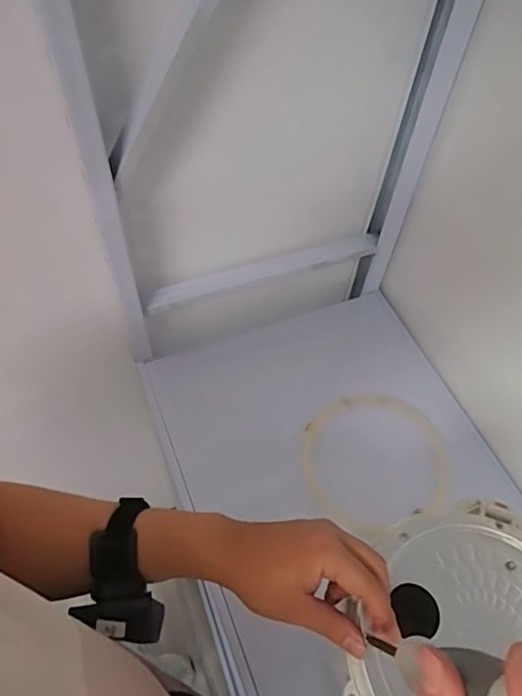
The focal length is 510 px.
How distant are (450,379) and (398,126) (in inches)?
14.87

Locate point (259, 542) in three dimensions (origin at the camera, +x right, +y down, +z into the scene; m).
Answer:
(-0.001, 0.152, 0.403)

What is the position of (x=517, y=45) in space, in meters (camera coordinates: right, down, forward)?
(0.259, -0.305, 0.519)

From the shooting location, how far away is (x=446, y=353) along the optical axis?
781 mm

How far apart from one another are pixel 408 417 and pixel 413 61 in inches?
17.64

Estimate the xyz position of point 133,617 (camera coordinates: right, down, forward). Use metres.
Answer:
(-0.100, 0.210, 0.402)

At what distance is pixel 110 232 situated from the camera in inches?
24.71

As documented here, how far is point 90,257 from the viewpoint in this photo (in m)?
0.653

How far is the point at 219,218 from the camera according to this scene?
0.667m

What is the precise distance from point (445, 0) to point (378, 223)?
0.944 feet

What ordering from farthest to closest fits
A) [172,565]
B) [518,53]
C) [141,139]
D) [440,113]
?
[440,113] → [518,53] → [141,139] → [172,565]

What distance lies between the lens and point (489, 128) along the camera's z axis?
587 mm

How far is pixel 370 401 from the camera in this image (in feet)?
2.414

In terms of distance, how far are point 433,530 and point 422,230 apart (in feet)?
1.392

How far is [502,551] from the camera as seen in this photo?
431 millimetres

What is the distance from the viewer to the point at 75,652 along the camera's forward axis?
305 millimetres

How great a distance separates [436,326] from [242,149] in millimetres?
392

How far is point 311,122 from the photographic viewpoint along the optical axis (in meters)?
0.602

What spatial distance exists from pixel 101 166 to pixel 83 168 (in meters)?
0.018

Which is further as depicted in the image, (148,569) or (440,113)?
(440,113)

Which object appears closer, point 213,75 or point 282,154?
point 213,75

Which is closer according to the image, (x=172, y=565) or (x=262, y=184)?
(x=172, y=565)

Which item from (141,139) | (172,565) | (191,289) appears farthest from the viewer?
(191,289)
